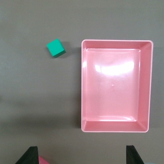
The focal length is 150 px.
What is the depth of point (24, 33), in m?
0.590
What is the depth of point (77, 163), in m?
0.654
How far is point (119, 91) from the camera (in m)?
0.618
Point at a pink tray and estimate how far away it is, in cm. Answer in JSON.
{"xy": [149, 85], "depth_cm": 52.9}
